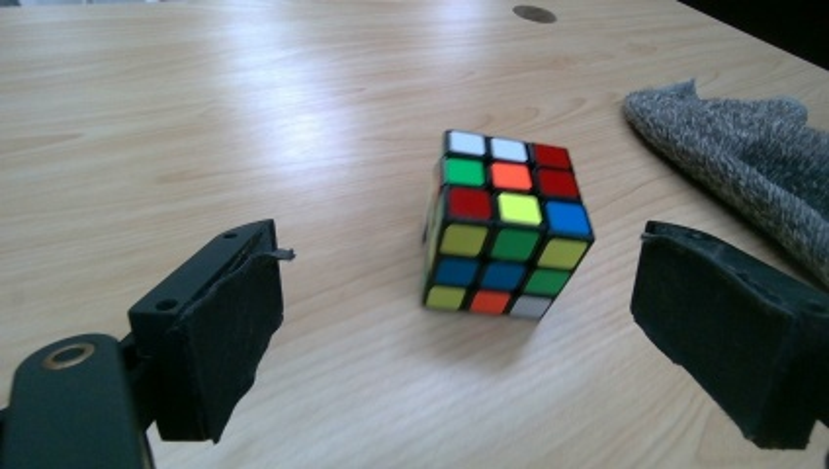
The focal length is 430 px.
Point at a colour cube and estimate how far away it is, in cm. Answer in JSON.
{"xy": [507, 221], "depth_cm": 15.2}
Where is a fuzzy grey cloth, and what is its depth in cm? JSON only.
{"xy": [743, 145], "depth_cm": 28.0}
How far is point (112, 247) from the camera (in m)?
0.192
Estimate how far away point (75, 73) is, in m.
0.281
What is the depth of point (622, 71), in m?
0.389
